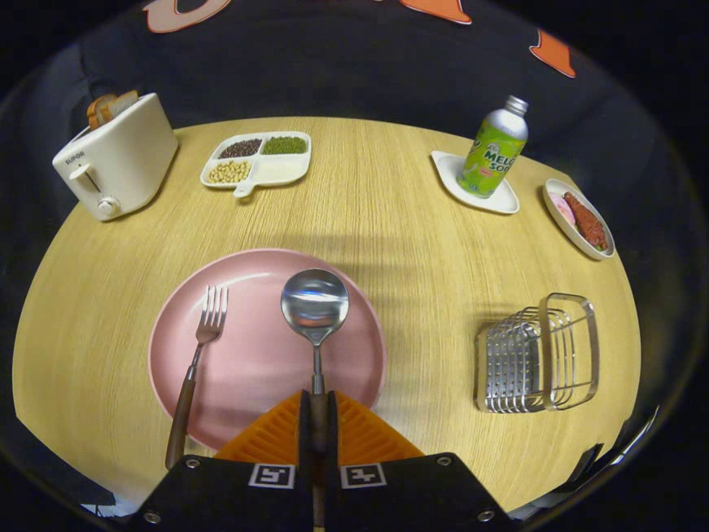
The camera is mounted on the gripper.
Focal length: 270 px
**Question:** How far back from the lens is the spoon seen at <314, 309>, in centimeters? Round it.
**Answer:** 16 cm

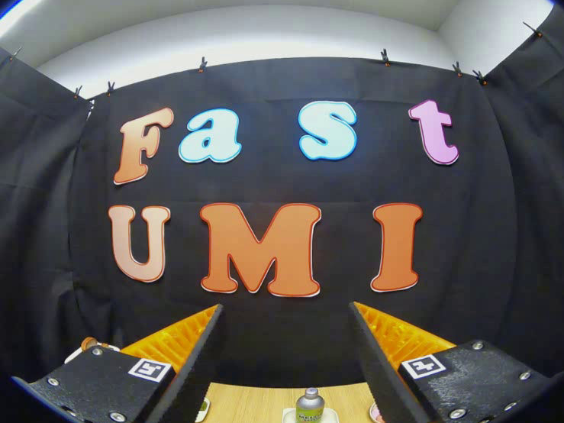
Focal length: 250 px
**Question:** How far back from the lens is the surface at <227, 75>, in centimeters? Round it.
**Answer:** 81 cm

